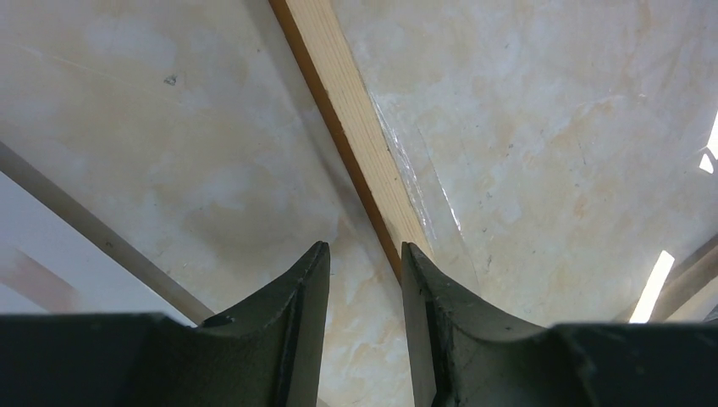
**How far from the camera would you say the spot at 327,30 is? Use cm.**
12.7 centimeters.

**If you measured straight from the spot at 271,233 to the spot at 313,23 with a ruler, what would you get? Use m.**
0.083 meters.

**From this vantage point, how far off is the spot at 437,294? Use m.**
0.090 meters.

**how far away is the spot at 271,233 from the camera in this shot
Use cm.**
15.4 centimeters.

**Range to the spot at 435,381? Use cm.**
7.6 centimeters.

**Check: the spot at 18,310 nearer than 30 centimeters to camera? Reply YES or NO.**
YES.

